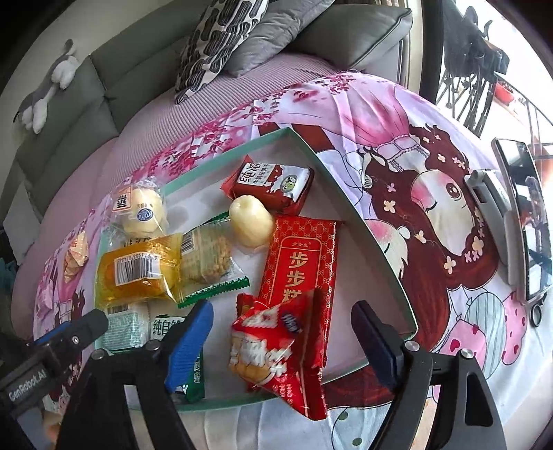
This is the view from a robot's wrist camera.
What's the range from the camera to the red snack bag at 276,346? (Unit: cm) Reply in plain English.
The red snack bag at 276,346 appears at a camera distance of 10.8 centimetres.
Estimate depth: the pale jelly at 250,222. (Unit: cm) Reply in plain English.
From the viewpoint of this photo, the pale jelly at 250,222 is 16.3 centimetres away.
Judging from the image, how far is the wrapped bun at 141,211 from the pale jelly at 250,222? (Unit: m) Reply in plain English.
The wrapped bun at 141,211 and the pale jelly at 250,222 sit about 0.116 metres from each other.
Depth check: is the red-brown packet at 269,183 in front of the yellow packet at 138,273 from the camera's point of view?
no
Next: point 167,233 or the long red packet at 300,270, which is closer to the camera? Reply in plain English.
Of the two, point 167,233 and the long red packet at 300,270, the one nearest the camera is the long red packet at 300,270.
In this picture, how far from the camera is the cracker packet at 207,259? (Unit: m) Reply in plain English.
Along the camera's viewing axis, the cracker packet at 207,259 is 0.164 metres out.
